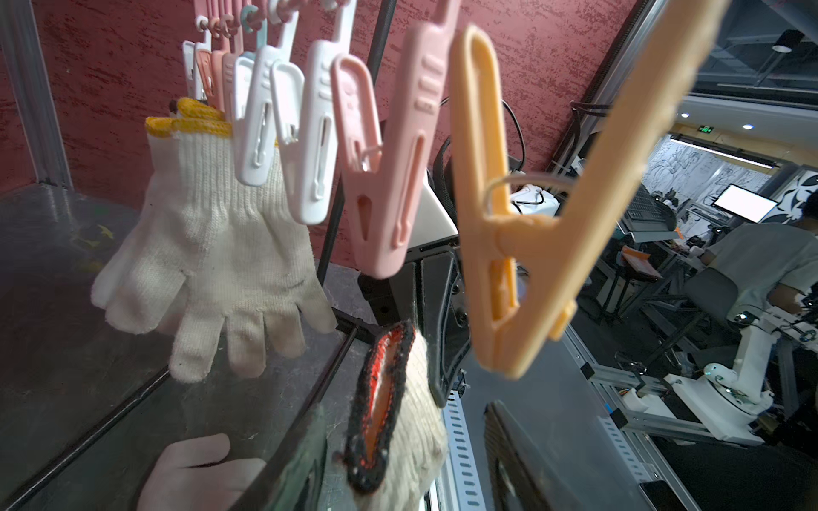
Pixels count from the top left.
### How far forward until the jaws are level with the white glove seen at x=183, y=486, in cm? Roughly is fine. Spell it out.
ten centimetres

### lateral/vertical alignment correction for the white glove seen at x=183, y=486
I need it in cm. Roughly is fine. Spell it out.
left by twenty-two centimetres, then down by twenty-four centimetres

